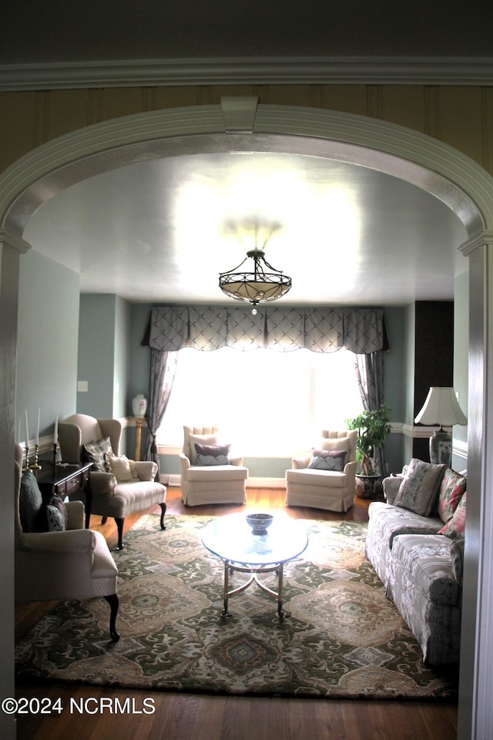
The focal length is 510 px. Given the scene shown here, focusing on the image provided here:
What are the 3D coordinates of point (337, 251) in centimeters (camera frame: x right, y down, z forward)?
(76, -99, 423)

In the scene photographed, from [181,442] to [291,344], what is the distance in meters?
2.16

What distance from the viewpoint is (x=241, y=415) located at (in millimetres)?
7535

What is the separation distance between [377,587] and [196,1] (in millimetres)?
3813

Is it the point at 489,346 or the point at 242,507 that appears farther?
the point at 242,507

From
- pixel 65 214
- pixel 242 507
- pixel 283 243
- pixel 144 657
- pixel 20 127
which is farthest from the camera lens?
pixel 242 507

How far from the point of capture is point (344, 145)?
6.14 ft

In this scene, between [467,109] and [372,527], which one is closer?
[467,109]

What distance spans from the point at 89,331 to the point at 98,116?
4.98 metres

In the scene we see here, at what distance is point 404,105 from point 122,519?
3976 millimetres

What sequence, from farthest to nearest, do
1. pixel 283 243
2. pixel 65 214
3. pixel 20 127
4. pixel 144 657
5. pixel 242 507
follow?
pixel 242 507 > pixel 283 243 > pixel 65 214 > pixel 144 657 > pixel 20 127

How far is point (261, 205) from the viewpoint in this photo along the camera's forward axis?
125 inches

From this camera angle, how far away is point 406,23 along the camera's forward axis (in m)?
1.61

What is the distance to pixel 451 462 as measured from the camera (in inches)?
195

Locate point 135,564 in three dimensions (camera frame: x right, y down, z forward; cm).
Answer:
(-93, 163, 425)

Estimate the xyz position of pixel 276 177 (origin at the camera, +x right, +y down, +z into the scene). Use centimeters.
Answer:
(16, -103, 271)

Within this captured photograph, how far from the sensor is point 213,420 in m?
7.27

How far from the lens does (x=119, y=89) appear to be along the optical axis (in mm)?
1912

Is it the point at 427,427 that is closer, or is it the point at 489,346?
the point at 489,346

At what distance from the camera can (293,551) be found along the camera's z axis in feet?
11.4

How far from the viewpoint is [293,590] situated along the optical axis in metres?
3.83

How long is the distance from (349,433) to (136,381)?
316 centimetres

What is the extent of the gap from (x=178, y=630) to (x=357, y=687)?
115cm
